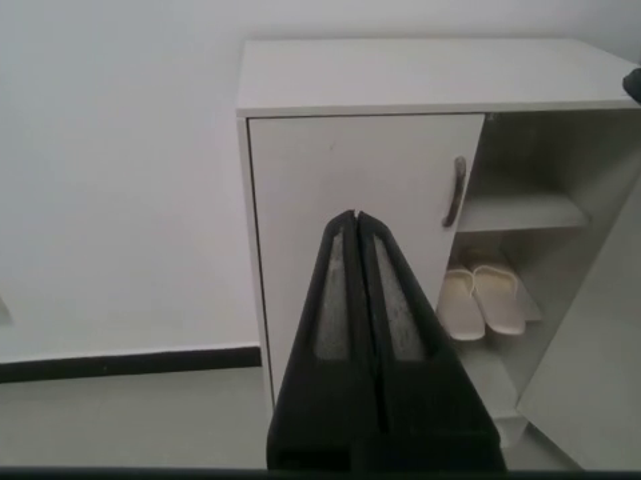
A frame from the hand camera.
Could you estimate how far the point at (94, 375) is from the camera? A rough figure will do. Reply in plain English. Looking through the camera, the point at (94, 375) is about 906 mm away.
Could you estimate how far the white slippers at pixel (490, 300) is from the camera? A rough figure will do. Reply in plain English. Looking through the camera, the white slippers at pixel (490, 300) are about 693 mm away.
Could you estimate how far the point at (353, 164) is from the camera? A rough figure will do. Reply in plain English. Looking through the camera, the point at (353, 164) is about 407 mm away.
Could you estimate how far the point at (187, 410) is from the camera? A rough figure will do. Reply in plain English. Looking through the camera, the point at (187, 410) is about 873 mm away.
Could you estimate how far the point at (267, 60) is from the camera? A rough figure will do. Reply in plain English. Looking through the camera, the point at (267, 60) is about 479 mm away.
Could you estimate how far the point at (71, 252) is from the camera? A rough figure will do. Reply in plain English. Looking through the camera, the point at (71, 252) is about 732 mm away.
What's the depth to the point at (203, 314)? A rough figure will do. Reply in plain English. The camera sees the point at (203, 314) at a depth of 852 mm.
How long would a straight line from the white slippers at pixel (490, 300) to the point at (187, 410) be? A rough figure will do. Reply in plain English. The white slippers at pixel (490, 300) and the point at (187, 410) sit about 617 mm from each other.
